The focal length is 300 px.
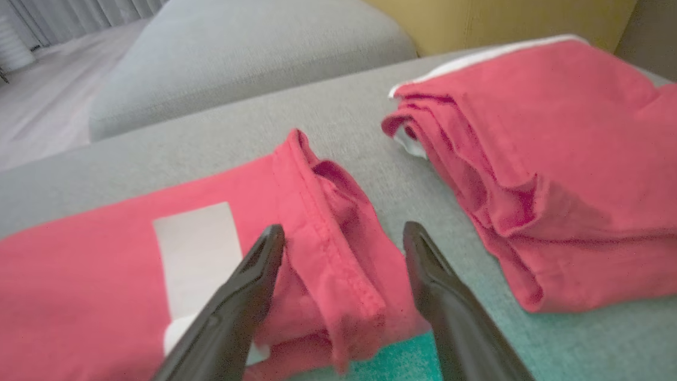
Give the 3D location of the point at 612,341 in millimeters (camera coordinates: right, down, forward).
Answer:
(95, 52, 95)

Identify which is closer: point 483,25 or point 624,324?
point 624,324

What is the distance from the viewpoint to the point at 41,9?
2.694m

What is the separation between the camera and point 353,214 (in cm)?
12.1

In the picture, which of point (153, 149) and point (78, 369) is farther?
point (153, 149)

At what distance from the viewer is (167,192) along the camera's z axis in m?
0.169

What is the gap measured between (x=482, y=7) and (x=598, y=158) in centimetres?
38.2

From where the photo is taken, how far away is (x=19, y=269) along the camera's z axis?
13.0 cm

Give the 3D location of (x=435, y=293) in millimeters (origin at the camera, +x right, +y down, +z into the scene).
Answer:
(26, 27, 77)

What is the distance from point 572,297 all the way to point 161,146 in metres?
0.276

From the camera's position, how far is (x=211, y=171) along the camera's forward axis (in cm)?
19.3

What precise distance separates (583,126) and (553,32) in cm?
41.2

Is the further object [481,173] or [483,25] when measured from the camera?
[483,25]

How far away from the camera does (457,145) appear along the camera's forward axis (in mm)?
129

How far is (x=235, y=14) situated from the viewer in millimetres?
581

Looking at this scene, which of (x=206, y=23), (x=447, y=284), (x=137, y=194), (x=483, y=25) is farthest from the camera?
(x=206, y=23)

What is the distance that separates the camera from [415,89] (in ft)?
0.565

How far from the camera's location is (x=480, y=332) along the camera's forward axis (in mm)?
63

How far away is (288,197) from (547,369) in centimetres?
11.1

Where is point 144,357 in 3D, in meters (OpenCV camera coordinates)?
(-0.063, 0.054, 0.091)

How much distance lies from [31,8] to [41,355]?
4166 mm

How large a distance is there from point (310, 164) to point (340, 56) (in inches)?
14.80

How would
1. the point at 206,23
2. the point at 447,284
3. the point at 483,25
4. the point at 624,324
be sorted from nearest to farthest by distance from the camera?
the point at 447,284 < the point at 624,324 < the point at 483,25 < the point at 206,23
